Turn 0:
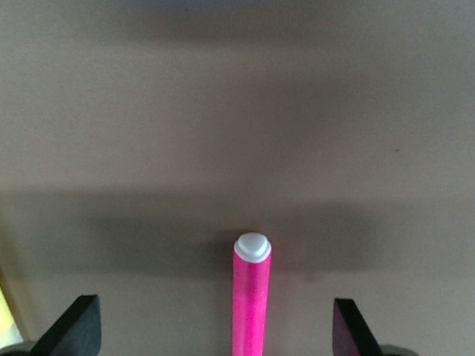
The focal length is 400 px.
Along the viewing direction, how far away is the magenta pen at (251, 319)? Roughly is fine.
About 18 cm
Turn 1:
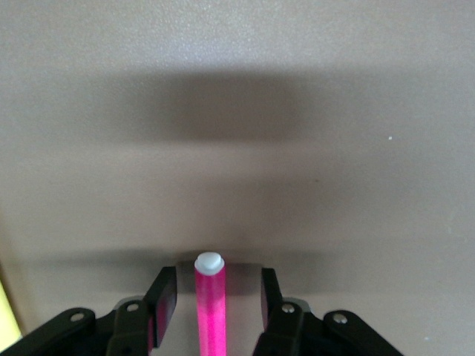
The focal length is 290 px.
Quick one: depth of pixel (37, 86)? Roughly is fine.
About 12 cm
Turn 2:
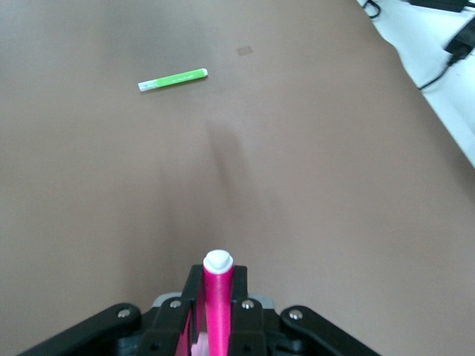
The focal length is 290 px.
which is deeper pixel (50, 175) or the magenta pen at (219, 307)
Pixel (50, 175)
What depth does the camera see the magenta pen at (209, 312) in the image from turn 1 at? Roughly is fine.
About 15 cm
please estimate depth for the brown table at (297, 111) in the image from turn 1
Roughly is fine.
About 13 cm
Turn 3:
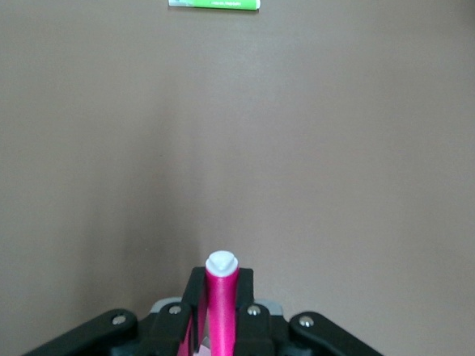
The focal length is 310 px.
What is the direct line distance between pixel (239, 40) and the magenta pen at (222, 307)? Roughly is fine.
About 38 cm
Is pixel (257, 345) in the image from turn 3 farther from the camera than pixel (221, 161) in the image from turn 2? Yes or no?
No
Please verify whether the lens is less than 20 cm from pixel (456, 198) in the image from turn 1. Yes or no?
Yes
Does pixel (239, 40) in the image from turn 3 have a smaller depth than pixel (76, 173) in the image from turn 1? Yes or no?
No
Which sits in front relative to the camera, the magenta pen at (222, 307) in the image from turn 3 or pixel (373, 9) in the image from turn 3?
The magenta pen at (222, 307) in the image from turn 3
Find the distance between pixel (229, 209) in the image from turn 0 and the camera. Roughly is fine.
About 16 cm
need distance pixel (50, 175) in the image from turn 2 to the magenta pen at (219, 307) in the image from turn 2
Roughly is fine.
About 45 cm
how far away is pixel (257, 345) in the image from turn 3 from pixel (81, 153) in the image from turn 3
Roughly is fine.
About 33 cm
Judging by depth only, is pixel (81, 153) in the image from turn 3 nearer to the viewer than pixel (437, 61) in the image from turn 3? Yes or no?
Yes
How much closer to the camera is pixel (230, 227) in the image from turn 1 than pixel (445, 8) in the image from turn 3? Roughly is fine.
34 cm
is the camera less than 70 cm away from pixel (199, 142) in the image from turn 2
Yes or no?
Yes
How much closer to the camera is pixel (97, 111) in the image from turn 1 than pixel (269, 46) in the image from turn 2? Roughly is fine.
45 cm
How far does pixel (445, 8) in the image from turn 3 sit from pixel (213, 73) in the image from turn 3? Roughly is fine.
About 40 cm
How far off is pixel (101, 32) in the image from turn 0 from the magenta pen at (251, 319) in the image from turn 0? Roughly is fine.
About 13 cm
